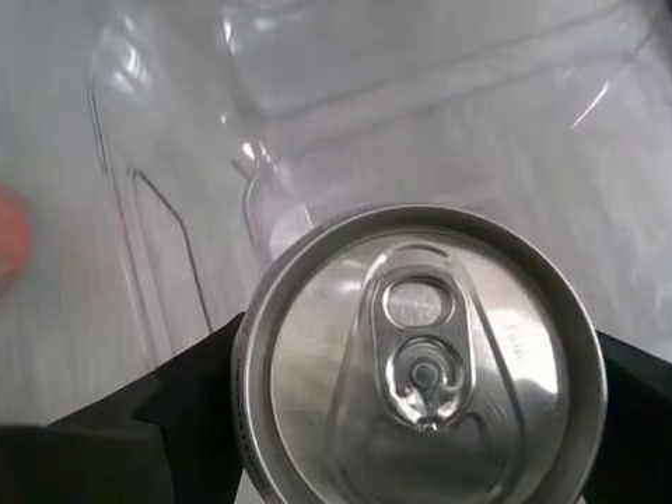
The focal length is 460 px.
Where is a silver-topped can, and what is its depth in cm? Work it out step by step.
Location: (420, 371)
Opposite edges: (234, 354), (599, 354)
Span in pixels = 599 - 234 = 365 px
Physical span ≈ 5.9 cm
Depth = focal length * physical span / span in pixels = 460 * 5.9 / 365 = 7.4 cm
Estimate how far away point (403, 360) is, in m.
0.074
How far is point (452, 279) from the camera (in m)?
0.077
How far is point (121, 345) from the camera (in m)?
0.219
